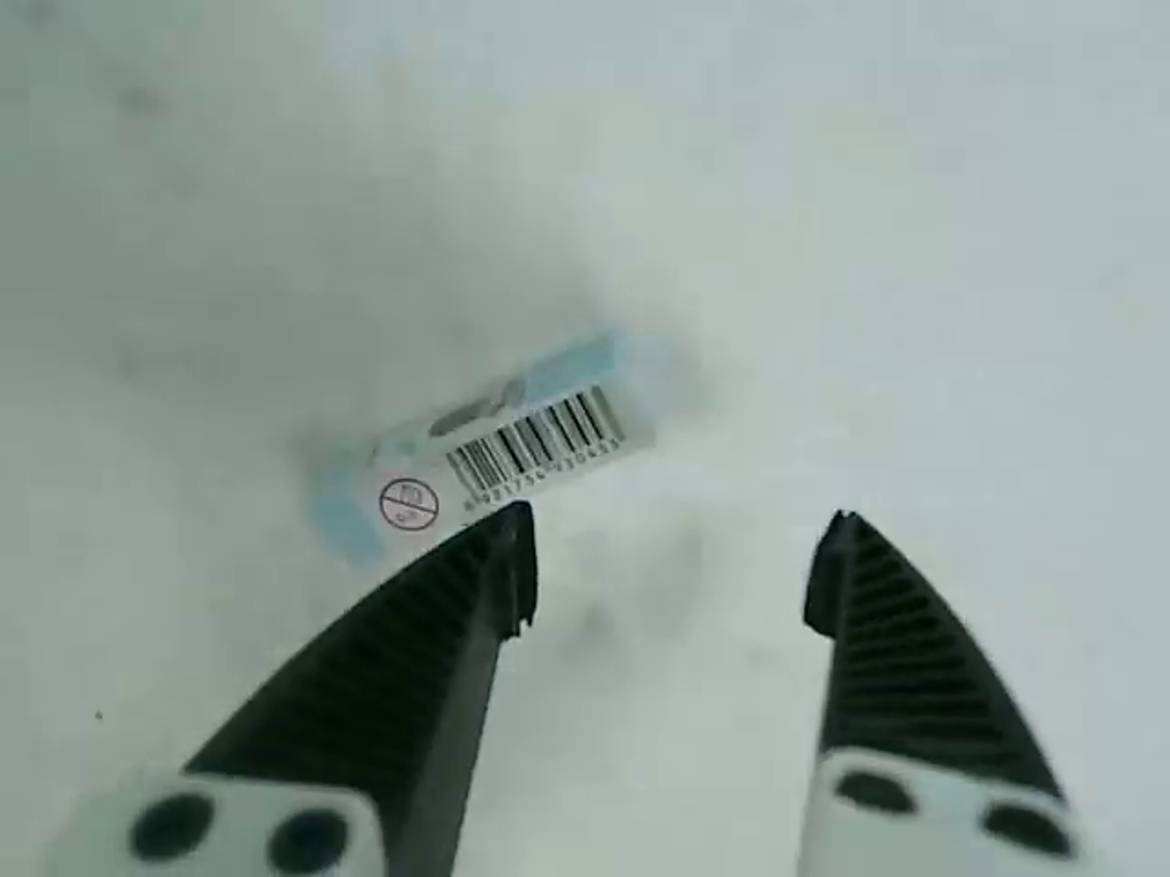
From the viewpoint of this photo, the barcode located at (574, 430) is 0.17 m away.
